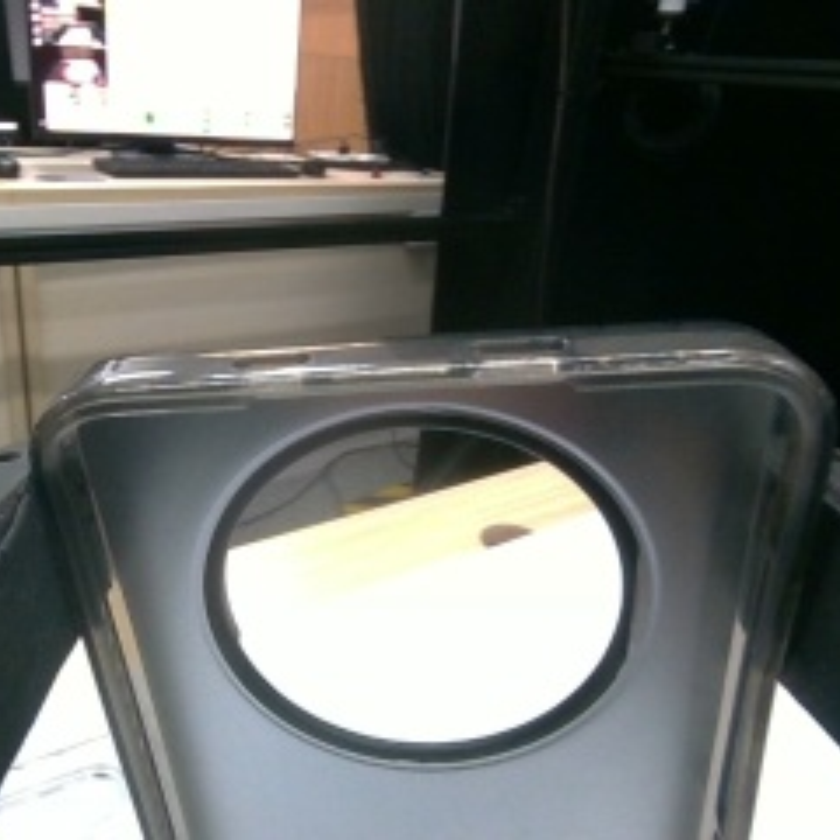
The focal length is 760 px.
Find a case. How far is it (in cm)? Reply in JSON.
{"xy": [673, 414], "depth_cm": 7.4}
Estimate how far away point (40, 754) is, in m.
0.332
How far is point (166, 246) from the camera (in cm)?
109.6
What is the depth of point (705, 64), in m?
1.316
